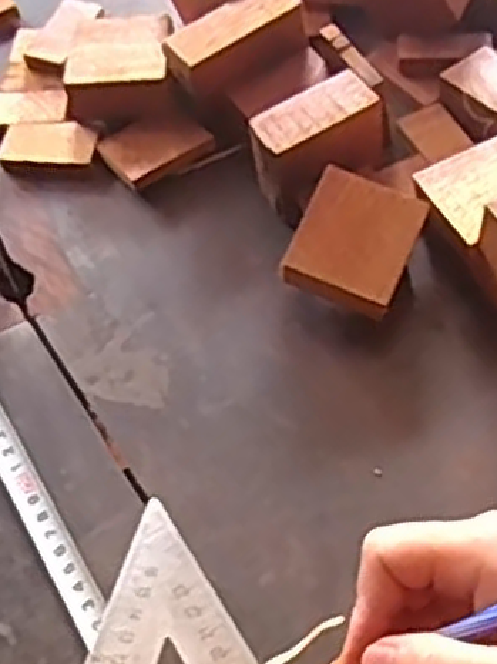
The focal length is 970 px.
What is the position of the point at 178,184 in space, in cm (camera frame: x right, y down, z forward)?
(-3.9, -8.3, 56.4)

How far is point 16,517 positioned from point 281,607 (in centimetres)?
13.1

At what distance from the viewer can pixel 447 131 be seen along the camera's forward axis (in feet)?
1.805

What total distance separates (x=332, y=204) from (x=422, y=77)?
0.436 feet

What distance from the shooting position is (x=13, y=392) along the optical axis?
495mm

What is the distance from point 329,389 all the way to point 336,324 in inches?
1.54

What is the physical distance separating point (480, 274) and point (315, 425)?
0.115 metres

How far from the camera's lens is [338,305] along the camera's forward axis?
0.497 meters

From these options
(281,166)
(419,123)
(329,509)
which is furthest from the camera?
(419,123)

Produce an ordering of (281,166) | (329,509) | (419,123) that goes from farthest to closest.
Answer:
(419,123) > (281,166) > (329,509)

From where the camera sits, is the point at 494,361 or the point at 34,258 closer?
the point at 494,361

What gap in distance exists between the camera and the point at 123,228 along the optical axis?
0.546 m

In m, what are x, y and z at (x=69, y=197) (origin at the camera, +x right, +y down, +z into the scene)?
(-0.100, -0.075, 0.565)

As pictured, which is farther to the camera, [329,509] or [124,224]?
[124,224]

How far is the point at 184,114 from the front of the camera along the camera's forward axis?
1.856ft

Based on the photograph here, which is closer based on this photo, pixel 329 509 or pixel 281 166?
pixel 329 509

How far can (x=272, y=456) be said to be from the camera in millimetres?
457

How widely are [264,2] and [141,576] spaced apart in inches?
12.83

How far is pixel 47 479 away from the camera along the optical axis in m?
0.465

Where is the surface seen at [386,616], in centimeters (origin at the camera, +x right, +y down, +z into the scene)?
(4.8, 9.9, 33.2)

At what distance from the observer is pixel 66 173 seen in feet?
1.875

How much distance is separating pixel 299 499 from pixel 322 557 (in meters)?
0.031

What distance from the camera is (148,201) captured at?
22.02 inches
